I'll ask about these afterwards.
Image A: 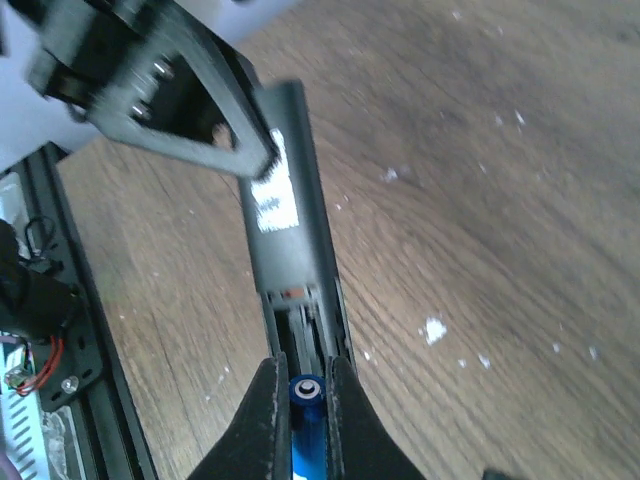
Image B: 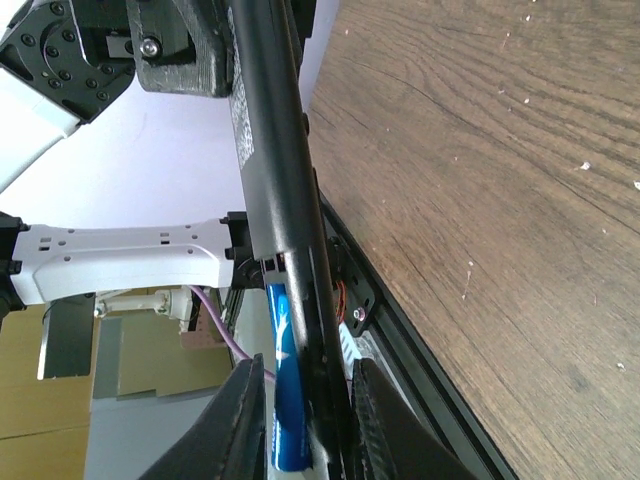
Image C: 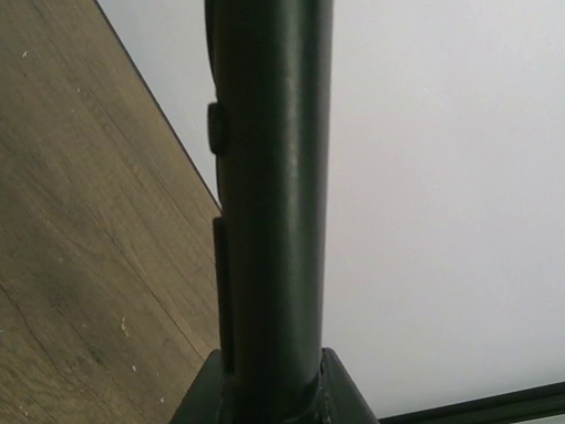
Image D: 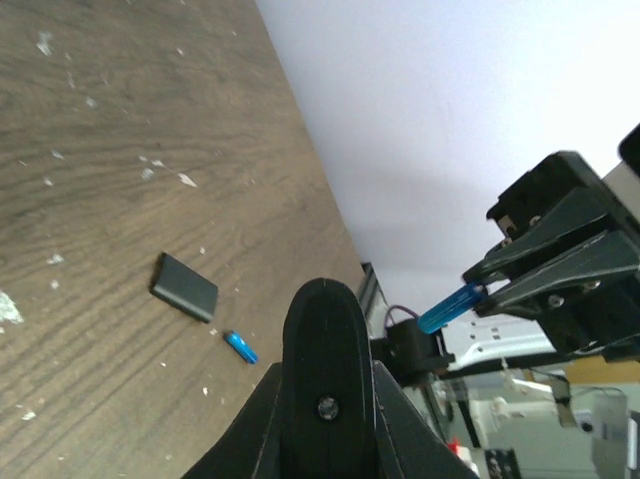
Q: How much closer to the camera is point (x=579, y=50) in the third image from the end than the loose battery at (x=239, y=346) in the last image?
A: 12.2 cm
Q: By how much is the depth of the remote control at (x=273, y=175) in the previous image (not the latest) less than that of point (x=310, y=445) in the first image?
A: 3.6 cm
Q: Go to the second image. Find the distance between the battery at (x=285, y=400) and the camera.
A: 9.0 cm
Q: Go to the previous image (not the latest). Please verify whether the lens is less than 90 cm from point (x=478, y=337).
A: yes
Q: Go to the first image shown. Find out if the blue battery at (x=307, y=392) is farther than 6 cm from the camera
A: yes
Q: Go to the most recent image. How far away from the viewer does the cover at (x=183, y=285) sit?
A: 32.8 cm
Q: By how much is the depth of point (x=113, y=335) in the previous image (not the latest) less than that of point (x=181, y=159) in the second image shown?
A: 40.1 cm
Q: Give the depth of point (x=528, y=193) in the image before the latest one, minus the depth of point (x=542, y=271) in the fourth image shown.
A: 30.3 cm
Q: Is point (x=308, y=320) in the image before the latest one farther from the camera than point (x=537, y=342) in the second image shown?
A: no
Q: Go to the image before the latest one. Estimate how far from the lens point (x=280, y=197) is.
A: 5.9 cm
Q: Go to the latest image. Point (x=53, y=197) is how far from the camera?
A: 25.5 cm
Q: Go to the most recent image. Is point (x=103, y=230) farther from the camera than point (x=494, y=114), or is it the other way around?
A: point (x=494, y=114)
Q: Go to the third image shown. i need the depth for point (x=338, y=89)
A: 44.7 cm
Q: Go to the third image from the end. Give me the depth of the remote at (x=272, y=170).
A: 8.9 cm
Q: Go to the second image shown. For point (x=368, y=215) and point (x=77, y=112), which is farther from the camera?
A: point (x=368, y=215)
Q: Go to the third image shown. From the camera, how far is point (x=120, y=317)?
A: 29.0 cm
